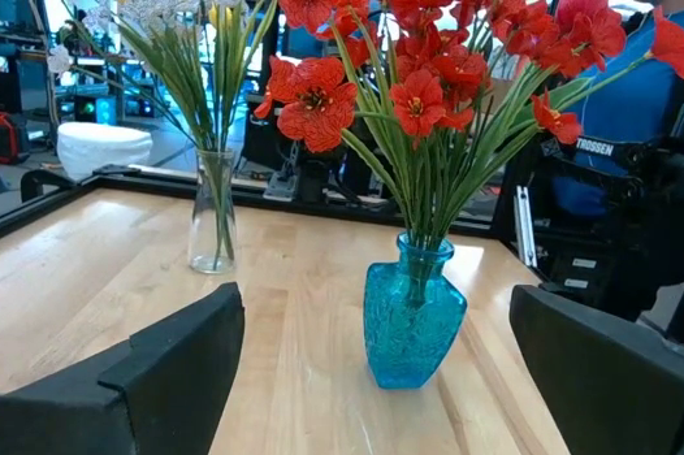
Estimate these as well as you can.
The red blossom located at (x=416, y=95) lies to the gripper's right.
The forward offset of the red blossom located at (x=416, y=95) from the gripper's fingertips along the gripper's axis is 14.4 cm.
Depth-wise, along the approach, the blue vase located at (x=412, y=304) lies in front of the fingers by 18.7 cm.
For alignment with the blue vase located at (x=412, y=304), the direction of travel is right.
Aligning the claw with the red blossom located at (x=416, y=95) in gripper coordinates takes 3.1 cm right and 5.0 cm up.
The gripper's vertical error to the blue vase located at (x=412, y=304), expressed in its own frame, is 10.1 cm down.
